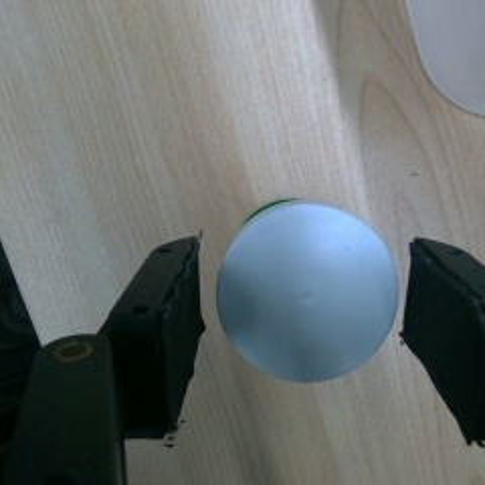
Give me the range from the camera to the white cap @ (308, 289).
Approximately 9.4 cm
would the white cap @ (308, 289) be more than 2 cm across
Yes
